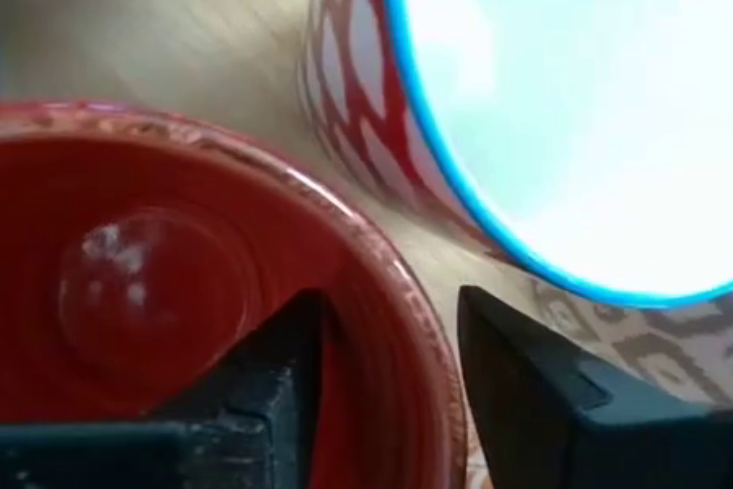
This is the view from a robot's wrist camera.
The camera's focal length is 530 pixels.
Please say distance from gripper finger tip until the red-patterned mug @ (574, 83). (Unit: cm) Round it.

6

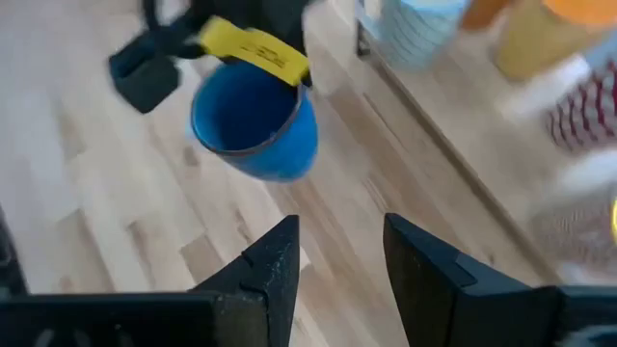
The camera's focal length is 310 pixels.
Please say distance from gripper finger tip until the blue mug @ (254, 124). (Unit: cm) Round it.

20

